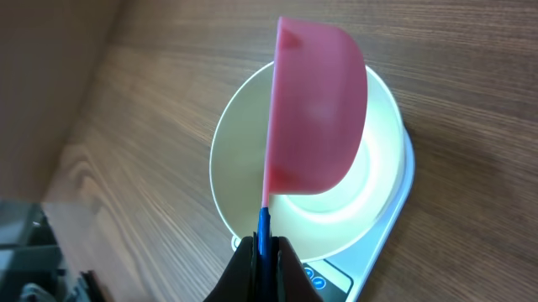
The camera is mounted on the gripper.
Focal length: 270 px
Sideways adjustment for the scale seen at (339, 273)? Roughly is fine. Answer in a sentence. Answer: I'd say 7 centimetres to the right.
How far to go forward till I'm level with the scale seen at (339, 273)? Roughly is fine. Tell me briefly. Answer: 11 centimetres in the pointing direction.
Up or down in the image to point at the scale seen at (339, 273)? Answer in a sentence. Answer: It has to go down to point at the scale seen at (339, 273).
